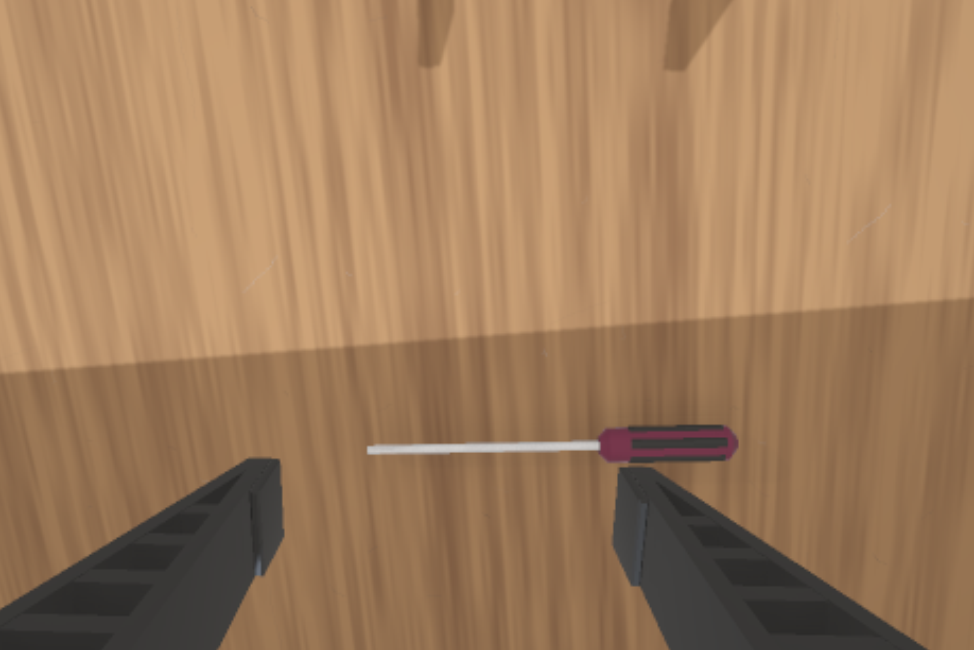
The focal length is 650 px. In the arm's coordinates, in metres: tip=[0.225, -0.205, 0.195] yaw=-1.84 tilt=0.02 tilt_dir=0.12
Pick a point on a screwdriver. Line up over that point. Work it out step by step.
Screwdriver: pixel (612, 445)
Going straight down, the gripper lands at: (452, 371)
Error right in the image ≈ 0.055 m
Error up in the image ≈ -0.022 m
Image right, in the arm's axes = (cos(yaw), sin(yaw)) = (cos(-1.84), sin(-1.84)) = (-0.266, -0.964)
Image up, in the arm's axes = (-sin(yaw), cos(yaw)) = (0.964, -0.266)
Move = error right × image right + error up × image up = 0.055 × (-0.266, -0.964) + (-0.022) × (0.964, -0.266) = (-0.036, -0.047) m
New position = tip + move = (0.225, -0.205) + (-0.036, -0.047) = (0.189, -0.252) m
Distance to move = √((-0.036)² + (-0.047)²) = 0.059 m
Lined up already (within 0.02 m)? 0.059 ≥ 0.02, so no
